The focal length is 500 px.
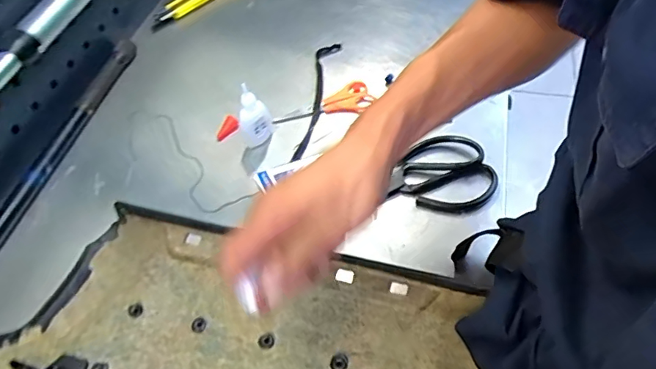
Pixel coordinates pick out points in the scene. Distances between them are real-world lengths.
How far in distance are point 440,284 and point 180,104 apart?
41.6cm

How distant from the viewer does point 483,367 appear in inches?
16.05

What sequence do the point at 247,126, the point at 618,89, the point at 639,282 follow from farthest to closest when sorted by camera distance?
the point at 247,126 > the point at 639,282 > the point at 618,89

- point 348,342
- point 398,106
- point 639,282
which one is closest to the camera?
point 639,282

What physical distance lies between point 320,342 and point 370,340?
0.138ft

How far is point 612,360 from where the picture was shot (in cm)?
22.9

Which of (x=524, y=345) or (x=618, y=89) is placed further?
(x=524, y=345)

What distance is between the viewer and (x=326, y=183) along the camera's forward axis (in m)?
0.324

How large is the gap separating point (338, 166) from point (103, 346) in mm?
265

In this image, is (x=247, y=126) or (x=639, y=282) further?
(x=247, y=126)

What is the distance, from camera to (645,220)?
22.7cm

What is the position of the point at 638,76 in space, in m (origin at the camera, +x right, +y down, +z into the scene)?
(0.133, -0.046, 0.200)

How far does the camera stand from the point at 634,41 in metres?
0.208

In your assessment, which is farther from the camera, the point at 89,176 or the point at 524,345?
the point at 89,176

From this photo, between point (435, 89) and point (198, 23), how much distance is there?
52.4 cm

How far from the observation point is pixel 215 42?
0.745 meters

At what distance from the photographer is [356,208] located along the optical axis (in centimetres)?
32.9

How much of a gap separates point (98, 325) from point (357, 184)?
27.6 cm

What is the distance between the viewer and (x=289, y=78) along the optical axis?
70.3 cm

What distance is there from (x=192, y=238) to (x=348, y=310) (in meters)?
0.159

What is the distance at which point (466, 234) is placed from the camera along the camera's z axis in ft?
1.756

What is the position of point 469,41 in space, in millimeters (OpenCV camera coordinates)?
(105, -105, 359)

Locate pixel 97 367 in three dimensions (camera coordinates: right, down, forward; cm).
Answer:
(-18.1, 14.6, 43.5)
